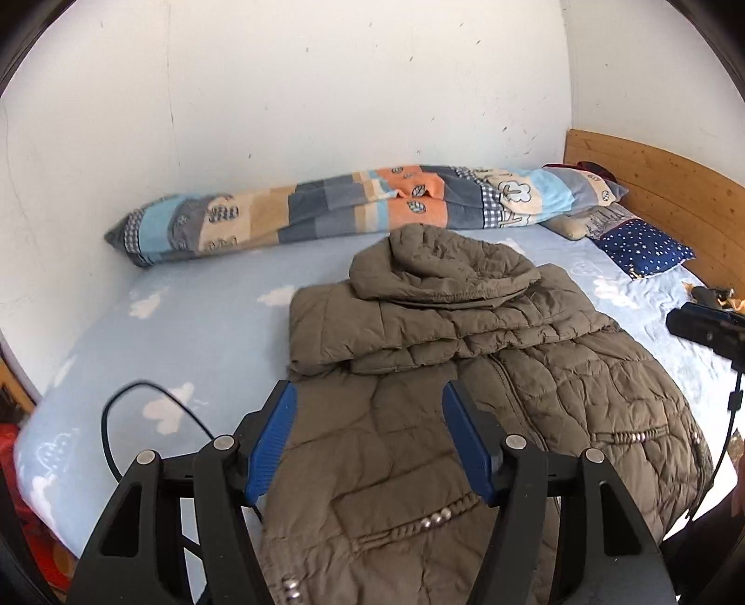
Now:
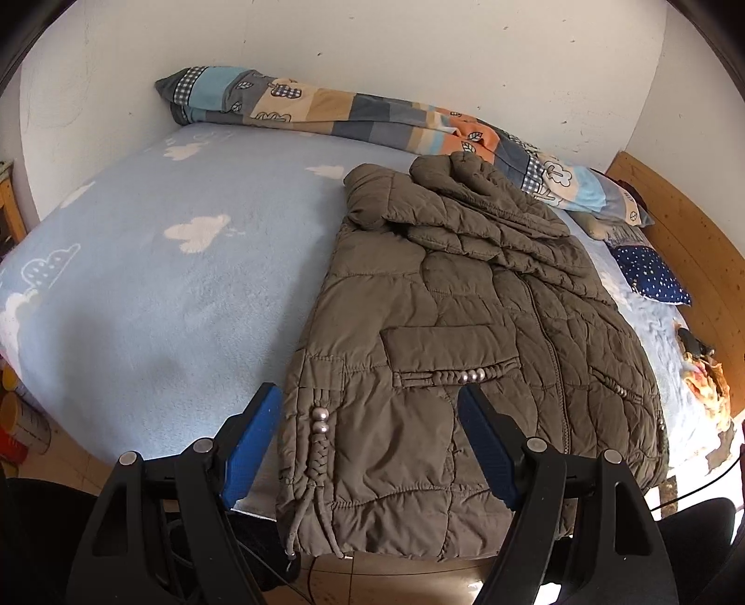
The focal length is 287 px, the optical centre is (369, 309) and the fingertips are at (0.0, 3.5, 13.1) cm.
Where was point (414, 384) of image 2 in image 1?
[371, 545]
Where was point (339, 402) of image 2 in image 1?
[303, 573]
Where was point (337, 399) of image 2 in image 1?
[302, 571]
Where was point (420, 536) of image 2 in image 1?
out of view
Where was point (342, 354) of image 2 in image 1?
[297, 534]
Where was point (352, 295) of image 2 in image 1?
[296, 472]
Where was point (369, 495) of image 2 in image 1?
out of view
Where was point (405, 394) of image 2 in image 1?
[363, 557]
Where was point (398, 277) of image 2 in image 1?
[344, 430]
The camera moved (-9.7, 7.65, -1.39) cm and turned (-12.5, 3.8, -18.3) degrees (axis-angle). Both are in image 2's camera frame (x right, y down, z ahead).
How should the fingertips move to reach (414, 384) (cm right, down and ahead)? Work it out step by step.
In image 1: (371, 545)
Lens distortion: too large to triangulate
Depth ≈ 21.1 cm
Right of the camera ≈ 3.4 cm
Down from the camera ≈ 5.7 cm
Offset = (right, down, depth) - fingertips = (3.4, 5.7, 21.1) - (0.0, 3.5, 13.1) = (3.4, 2.2, 8.0) cm
Between the fingers? no
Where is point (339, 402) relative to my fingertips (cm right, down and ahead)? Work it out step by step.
In image 1: (303, 573)
Lens distortion: too large to triangulate
Depth ≈ 19.2 cm
Right of the camera ≈ -2.1 cm
Down from the camera ≈ 6.5 cm
Offset = (right, down, depth) - fingertips = (-2.1, 6.5, 19.2) - (0.0, 3.5, 13.1) = (-2.1, 3.0, 6.1) cm
Between the fingers? no
